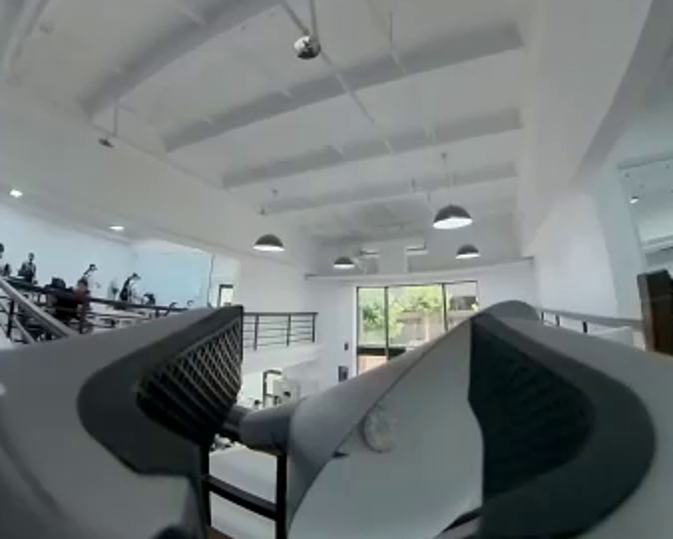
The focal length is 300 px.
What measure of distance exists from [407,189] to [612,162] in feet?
10.499

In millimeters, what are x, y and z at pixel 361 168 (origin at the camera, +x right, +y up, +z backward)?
(394, 1594, -4589)

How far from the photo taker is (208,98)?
3249 millimetres

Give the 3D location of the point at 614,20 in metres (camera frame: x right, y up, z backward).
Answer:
(1.353, 1.050, -0.761)

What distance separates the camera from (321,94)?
10.122 ft

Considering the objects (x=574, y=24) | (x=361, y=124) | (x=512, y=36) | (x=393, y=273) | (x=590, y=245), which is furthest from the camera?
(x=393, y=273)

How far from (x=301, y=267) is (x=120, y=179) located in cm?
418.7

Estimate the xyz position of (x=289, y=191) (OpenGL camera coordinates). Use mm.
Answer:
(-890, 1415, -5481)

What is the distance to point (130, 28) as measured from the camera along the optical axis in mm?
2064

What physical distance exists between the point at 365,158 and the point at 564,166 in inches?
107.47

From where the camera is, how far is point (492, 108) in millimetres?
3197

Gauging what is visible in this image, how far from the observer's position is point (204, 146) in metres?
4.232

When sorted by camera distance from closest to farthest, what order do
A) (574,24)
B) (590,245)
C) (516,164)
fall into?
(574,24), (590,245), (516,164)

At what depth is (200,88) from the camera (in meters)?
3.046

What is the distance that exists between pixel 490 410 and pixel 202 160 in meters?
5.466

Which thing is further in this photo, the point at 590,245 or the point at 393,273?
the point at 393,273

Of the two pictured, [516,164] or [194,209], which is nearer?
[516,164]

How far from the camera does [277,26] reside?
2.161 m

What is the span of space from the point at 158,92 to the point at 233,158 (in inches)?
67.19

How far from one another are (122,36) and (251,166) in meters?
2.907

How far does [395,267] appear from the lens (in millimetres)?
6396

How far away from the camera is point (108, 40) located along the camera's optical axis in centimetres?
216.8

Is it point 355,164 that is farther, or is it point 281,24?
point 355,164
